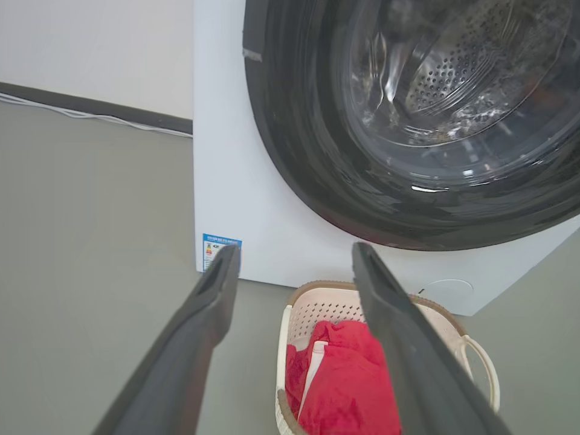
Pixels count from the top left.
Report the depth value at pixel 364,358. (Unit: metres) The camera is 0.436m from pixel 364,358.
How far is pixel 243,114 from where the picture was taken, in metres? Depth: 0.355m.
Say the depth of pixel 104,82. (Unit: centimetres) 101.4cm from the camera.
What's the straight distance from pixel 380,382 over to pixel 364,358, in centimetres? It comes to 3.7cm.
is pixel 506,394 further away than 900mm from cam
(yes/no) no
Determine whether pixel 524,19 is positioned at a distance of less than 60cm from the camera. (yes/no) yes
